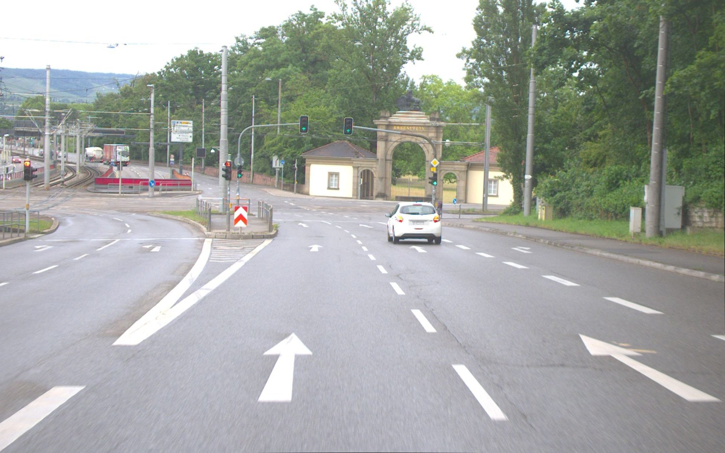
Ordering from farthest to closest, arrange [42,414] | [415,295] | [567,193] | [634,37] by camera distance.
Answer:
[567,193] > [634,37] > [415,295] > [42,414]

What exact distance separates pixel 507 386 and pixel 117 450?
12.1 ft

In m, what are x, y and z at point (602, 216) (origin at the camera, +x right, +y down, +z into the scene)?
(9.73, -0.20, 52.03)

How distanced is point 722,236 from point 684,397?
85.6ft

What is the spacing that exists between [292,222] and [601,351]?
1426 inches

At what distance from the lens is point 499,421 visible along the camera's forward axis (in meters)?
8.60

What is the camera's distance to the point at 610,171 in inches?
2439

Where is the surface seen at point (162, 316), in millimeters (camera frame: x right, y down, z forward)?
(-2439, 1162, 15984)

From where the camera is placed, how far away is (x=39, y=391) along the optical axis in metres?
9.98

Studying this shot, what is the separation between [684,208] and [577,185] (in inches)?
976

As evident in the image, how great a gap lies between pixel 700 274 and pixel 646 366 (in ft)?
46.5

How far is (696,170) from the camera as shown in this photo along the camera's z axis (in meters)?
48.9

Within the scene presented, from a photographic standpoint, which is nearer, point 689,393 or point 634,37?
point 689,393

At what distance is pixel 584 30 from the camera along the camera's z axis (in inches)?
2298

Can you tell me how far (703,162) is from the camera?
4904 centimetres

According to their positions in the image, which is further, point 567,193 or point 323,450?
point 567,193

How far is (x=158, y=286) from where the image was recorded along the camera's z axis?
2137 cm

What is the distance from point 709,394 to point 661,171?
142 ft

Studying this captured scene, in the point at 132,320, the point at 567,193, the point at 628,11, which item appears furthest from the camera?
the point at 567,193

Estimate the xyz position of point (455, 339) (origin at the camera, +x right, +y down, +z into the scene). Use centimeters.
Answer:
(102, 125, 1382)

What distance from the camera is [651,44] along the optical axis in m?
50.2

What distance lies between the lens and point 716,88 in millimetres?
46648

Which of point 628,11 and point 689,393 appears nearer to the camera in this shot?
point 689,393
